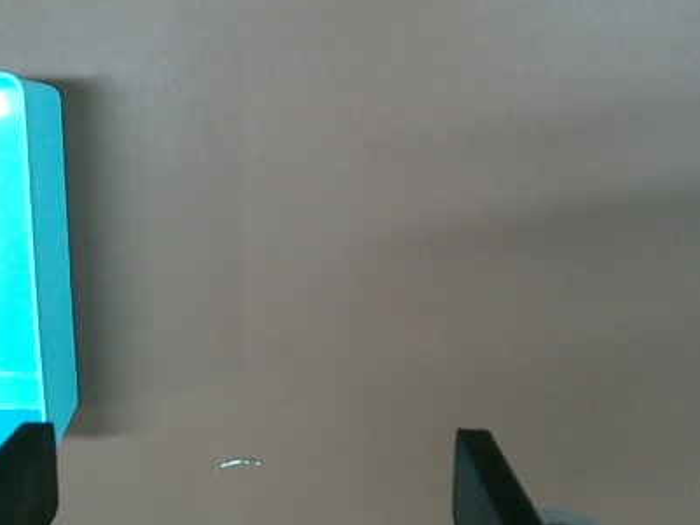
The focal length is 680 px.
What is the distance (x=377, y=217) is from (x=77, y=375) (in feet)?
1.032

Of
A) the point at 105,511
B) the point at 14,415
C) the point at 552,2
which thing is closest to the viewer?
the point at 552,2

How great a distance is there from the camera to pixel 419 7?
55.4cm

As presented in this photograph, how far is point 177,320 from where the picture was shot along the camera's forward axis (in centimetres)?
61.3

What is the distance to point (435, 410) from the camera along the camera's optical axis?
65.3 centimetres

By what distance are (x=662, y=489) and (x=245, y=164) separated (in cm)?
50.7

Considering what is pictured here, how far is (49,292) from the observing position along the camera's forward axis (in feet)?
1.801

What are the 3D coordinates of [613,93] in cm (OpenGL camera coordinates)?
(22.4, 14.5, -58.4)

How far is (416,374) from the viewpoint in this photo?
0.642 meters

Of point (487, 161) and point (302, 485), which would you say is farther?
point (302, 485)

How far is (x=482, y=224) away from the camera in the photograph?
1.993 ft

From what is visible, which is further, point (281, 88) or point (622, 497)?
point (622, 497)

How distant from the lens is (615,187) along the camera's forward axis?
607 mm

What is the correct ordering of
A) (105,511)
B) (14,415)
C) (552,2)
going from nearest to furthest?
1. (552,2)
2. (14,415)
3. (105,511)

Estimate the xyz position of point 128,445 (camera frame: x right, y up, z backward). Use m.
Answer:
(-0.211, -0.174, -0.643)

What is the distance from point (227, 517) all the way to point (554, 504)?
317 mm

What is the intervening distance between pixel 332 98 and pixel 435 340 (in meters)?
0.239

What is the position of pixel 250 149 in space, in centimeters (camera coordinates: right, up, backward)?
(-8.6, 9.8, -57.6)

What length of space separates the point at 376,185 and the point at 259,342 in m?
0.179

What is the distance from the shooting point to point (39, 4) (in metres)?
0.531

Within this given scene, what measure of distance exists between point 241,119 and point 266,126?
0.022 meters

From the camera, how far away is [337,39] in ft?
1.824

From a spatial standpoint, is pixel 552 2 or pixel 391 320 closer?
pixel 552 2
